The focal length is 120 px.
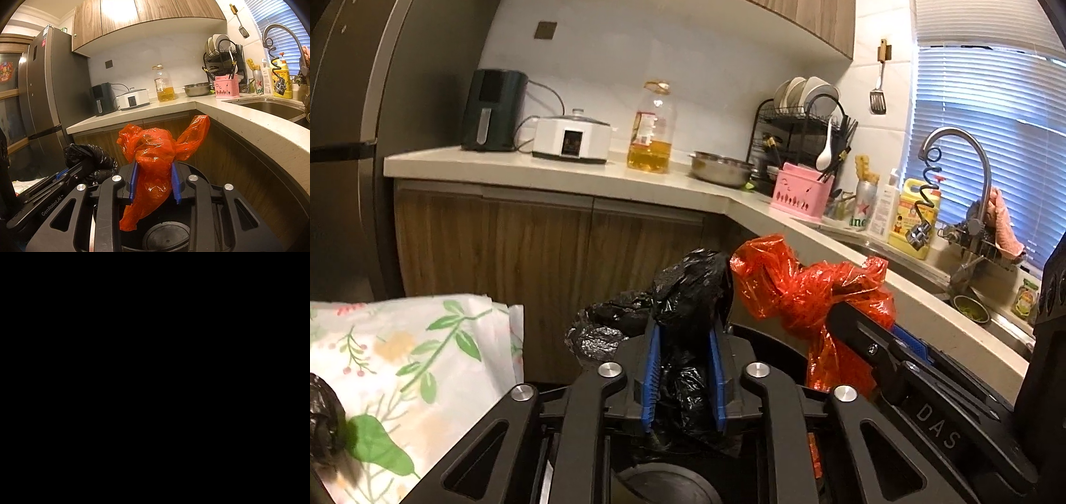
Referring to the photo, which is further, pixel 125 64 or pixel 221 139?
pixel 125 64

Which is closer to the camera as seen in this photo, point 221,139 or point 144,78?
point 221,139

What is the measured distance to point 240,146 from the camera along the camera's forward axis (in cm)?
27.6

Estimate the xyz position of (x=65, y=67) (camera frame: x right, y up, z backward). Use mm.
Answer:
(-801, 532, -757)

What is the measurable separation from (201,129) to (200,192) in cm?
8.2

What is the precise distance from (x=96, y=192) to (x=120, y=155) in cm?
78.8

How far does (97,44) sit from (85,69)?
1.155ft

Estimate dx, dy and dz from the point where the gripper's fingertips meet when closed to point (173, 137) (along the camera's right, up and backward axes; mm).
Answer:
(122, -31, -621)

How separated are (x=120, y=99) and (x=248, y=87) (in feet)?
3.496

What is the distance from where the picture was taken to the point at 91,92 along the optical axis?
1.010 metres

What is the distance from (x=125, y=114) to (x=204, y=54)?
105.7cm

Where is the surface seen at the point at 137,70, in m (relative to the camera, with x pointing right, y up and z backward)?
(-0.172, 0.586, -1.154)

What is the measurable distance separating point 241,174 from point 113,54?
4.821 feet

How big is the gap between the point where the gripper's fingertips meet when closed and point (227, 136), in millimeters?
343

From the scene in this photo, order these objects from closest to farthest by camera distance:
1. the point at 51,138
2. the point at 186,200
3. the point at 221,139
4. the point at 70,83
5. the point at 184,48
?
the point at 186,200
the point at 221,139
the point at 51,138
the point at 70,83
the point at 184,48

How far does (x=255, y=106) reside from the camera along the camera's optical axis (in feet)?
1.601

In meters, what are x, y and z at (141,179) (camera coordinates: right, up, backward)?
(-0.012, -0.048, -0.102)

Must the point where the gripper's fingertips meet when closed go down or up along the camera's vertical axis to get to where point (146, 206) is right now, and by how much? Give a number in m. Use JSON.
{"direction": "down", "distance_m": 0.036}

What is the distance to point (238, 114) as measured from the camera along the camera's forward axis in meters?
0.243

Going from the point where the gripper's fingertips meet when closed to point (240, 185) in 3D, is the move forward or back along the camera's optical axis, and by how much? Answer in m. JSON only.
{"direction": "forward", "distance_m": 0.139}

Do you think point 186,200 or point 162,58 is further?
point 162,58

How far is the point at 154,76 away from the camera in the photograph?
100.5 cm

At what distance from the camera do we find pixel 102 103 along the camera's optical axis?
3.318ft

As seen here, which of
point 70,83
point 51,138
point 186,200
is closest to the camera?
point 186,200

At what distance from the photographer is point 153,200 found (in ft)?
0.309

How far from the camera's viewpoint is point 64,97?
2.515 ft

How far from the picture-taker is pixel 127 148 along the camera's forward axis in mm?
132
